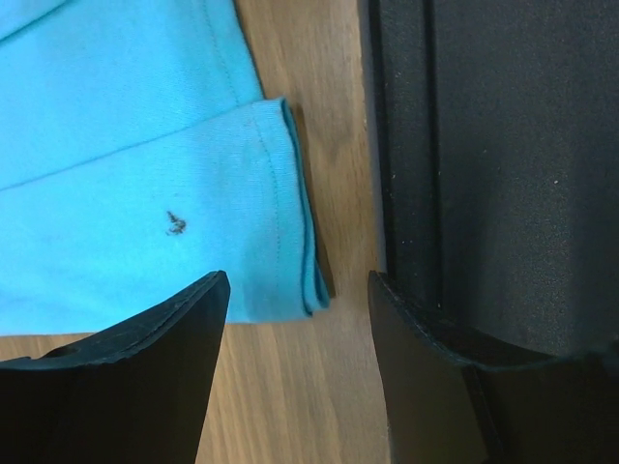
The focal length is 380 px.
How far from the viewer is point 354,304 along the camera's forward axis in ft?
0.518

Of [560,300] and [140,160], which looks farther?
[140,160]

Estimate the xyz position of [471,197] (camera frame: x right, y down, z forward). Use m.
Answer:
(0.056, -0.014, 0.132)

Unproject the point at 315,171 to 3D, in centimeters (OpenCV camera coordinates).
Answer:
(0.1, -2.6, 15.1)

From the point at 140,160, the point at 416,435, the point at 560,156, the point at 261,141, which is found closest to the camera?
the point at 416,435

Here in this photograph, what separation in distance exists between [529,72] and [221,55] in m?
0.113

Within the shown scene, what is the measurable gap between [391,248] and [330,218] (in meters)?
0.027

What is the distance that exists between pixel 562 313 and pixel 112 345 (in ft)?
0.450

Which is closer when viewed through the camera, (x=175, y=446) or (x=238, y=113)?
(x=175, y=446)

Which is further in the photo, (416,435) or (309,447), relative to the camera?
(309,447)

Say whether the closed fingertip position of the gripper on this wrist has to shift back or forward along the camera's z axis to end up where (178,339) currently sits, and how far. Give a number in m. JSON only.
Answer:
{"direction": "back", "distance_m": 0.067}

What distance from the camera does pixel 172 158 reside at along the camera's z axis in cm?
17.3

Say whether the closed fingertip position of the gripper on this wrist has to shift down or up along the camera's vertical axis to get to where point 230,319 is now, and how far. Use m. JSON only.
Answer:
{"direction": "down", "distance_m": 0.022}

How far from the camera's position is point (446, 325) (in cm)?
8.9

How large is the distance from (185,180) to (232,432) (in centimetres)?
13.5

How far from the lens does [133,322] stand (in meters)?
0.092

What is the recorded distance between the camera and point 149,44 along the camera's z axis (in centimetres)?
16.5

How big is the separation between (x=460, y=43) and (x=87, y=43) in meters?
0.168

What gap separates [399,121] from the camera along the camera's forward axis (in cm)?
13.5

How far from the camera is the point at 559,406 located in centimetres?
3.4

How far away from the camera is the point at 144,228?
0.189m

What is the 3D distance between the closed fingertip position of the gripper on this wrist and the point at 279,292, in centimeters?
1.6

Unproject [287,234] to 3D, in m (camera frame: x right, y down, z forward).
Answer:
(-0.010, -0.001, 0.157)

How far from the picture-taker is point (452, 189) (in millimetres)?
133

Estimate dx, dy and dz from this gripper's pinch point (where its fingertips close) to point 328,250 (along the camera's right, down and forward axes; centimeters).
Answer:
(1.2, -1.1, 0.8)

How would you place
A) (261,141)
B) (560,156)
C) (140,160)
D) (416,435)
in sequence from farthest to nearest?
(140,160), (261,141), (560,156), (416,435)

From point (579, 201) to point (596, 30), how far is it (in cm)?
5.0
